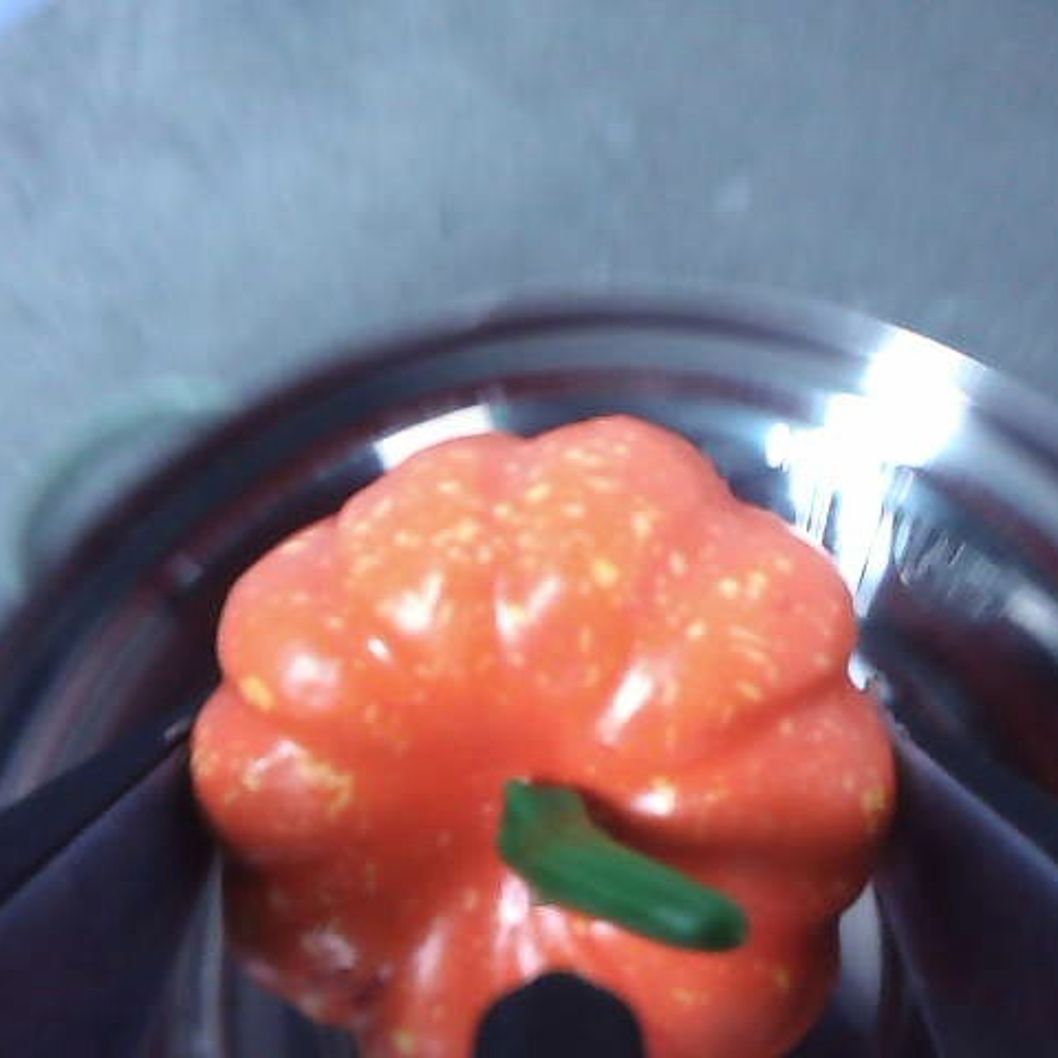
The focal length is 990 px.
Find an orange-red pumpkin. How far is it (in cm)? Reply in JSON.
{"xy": [547, 686], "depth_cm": 9.9}
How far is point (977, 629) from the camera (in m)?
0.20
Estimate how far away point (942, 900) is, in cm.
11.0
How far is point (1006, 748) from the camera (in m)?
0.21
